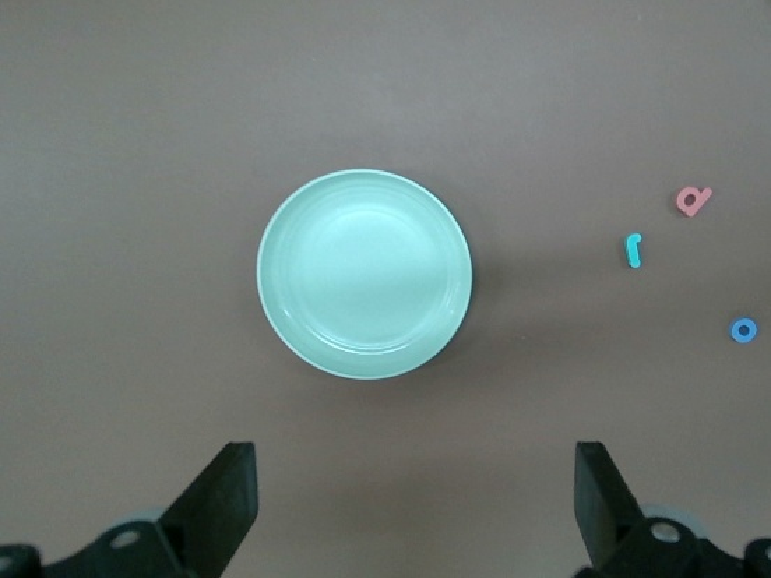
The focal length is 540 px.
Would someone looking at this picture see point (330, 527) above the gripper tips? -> No.
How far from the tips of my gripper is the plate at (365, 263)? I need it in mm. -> 362 mm.
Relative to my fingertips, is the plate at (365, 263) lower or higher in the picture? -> Higher.
